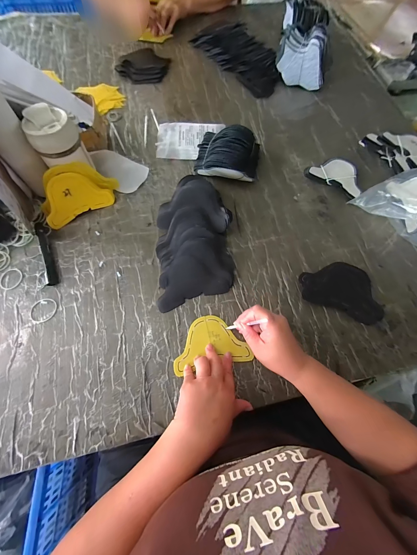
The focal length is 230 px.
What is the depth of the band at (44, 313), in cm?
42.8
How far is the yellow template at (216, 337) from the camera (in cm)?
41.6
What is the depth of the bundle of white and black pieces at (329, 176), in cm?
56.1
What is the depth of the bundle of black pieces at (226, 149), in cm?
51.7
